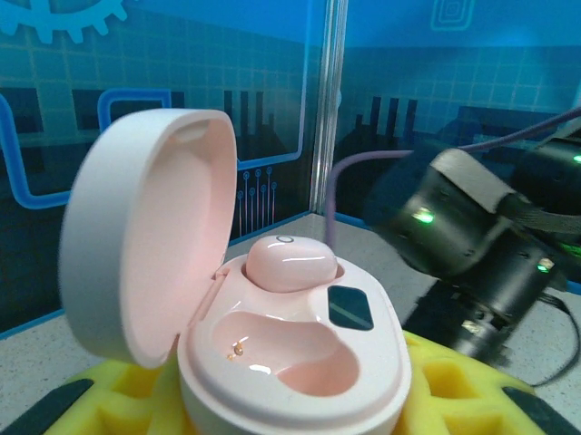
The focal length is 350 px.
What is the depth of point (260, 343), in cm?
6.6
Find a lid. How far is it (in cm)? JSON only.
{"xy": [176, 168], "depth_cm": 7.2}
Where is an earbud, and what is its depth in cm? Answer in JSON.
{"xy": [283, 263], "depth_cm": 8.0}
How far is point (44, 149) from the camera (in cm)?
44.9
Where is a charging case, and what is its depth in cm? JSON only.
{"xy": [341, 373], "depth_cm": 5.9}
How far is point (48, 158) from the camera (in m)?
0.455
